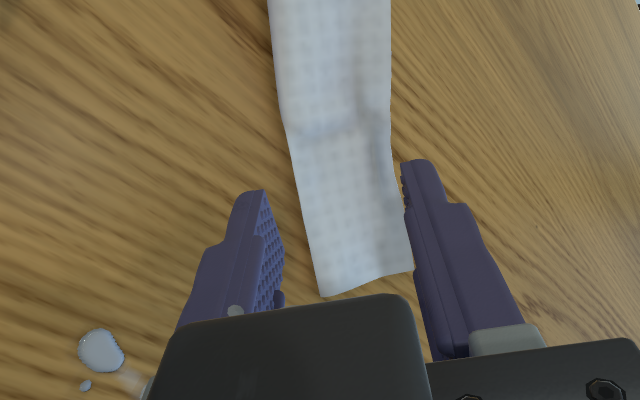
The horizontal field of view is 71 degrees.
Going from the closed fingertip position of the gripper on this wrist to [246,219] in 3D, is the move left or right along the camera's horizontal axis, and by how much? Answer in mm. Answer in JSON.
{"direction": "left", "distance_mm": 29}

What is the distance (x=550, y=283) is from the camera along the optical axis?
356mm

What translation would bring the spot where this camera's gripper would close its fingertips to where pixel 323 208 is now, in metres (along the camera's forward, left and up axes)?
(0.056, 0.005, -0.001)

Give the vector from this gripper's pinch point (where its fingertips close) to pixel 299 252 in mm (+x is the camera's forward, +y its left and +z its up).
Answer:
(55, 16, -22)

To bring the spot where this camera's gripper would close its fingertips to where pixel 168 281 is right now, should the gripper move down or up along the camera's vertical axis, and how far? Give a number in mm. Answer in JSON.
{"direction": "down", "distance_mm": 29}

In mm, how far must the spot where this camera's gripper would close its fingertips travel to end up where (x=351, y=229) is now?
63

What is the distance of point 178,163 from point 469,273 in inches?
4.87

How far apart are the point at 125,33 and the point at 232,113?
5.0 centimetres

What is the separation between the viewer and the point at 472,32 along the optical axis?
0.957ft

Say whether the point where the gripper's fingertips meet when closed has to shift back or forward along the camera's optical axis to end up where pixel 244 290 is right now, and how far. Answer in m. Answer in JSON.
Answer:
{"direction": "back", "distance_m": 0.047}

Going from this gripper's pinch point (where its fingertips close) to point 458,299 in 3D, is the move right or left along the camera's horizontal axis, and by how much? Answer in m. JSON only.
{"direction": "right", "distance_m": 0.022}

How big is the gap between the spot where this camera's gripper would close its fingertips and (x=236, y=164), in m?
0.06

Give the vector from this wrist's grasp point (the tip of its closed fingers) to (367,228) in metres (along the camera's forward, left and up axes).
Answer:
(0.066, -0.017, -0.011)

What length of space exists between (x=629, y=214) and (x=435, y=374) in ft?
1.57

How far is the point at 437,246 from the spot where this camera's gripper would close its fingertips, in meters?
0.06

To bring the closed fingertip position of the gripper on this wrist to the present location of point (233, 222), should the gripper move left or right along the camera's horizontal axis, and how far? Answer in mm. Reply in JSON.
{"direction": "left", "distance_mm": 33}

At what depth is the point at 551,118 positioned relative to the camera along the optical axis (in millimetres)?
354

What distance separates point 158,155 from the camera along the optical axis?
174 millimetres

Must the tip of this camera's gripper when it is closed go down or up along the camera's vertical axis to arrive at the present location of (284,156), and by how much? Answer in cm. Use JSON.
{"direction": "up", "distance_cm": 2.3}

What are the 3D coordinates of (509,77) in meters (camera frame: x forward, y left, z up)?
(0.318, -0.134, 0.087)
